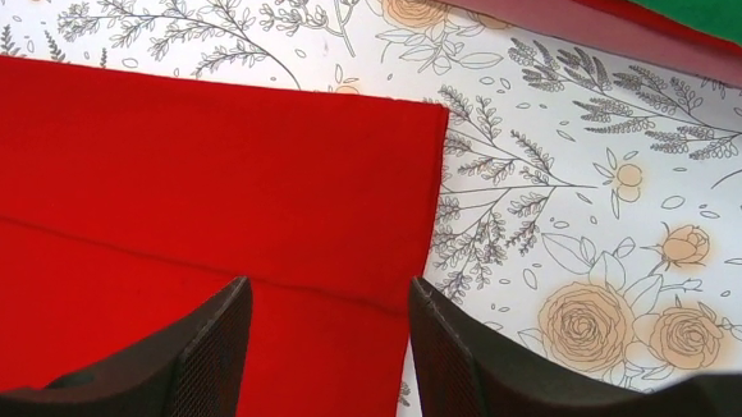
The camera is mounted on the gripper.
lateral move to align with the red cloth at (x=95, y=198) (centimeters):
12.9 left
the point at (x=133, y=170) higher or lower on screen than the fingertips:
higher
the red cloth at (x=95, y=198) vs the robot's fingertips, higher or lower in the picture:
higher
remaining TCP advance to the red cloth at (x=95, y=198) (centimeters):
10.4
